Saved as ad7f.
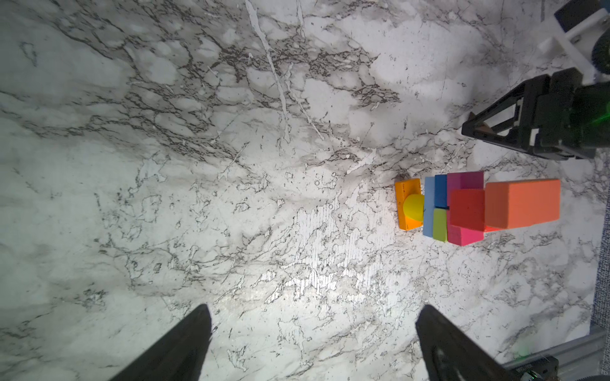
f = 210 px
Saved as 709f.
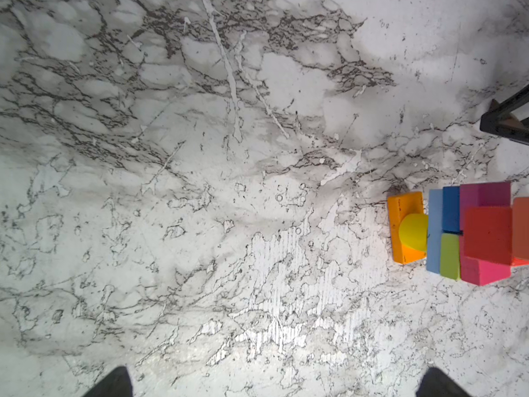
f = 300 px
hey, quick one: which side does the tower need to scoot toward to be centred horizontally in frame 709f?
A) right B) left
B
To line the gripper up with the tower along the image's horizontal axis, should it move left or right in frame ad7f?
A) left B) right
B
